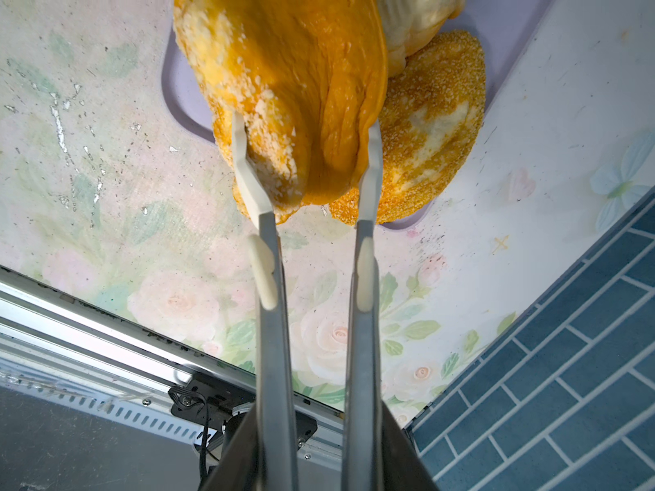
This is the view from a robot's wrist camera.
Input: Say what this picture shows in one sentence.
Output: A gripper with two grey fingers is around an orange-yellow, bread-like item, with similar items beside it on a pale purple tray over a floral-patterned surface.
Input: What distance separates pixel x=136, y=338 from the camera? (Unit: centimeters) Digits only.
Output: 30.8
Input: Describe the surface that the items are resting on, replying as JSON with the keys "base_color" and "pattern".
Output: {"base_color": "white", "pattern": "floral"}
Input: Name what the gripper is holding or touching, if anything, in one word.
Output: Bread
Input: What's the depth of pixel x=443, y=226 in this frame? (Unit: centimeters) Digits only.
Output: 32.9
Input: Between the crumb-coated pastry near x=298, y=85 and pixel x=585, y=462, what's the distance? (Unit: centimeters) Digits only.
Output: 49.4
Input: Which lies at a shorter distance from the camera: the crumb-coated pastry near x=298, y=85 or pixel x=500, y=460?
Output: crumb-coated pastry near x=298, y=85
